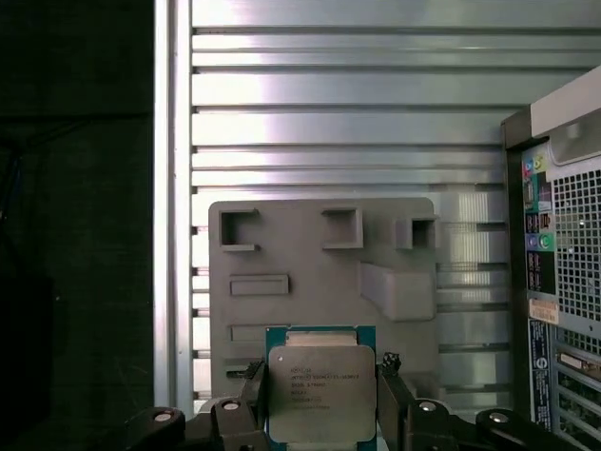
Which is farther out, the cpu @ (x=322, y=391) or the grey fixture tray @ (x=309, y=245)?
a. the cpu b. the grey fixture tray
b. the grey fixture tray
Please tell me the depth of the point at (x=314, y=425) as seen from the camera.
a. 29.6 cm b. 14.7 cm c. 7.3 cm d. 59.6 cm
b. 14.7 cm
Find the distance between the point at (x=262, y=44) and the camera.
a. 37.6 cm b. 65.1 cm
a. 37.6 cm
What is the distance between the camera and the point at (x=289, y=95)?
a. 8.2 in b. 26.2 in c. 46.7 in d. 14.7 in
d. 14.7 in
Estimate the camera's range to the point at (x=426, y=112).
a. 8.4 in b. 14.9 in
b. 14.9 in
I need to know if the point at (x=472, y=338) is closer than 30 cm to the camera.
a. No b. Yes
a. No
